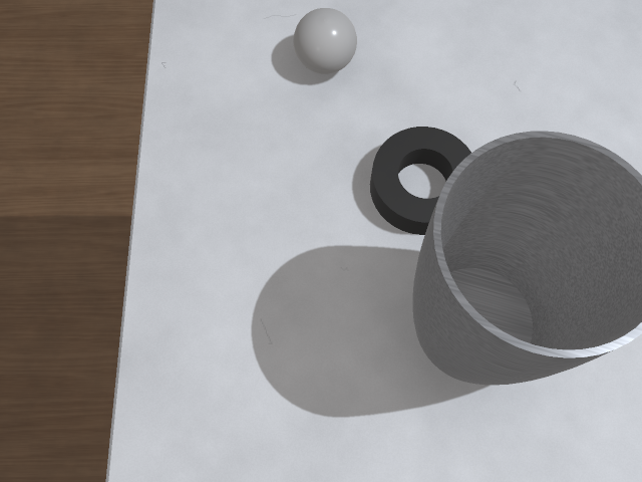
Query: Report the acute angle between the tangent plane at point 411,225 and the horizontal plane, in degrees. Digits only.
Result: 89
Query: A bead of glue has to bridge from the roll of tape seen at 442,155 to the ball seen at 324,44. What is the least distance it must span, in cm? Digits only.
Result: 5.7
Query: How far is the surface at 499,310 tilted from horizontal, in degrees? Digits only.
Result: 0
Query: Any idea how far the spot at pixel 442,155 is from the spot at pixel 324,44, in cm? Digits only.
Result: 9.7
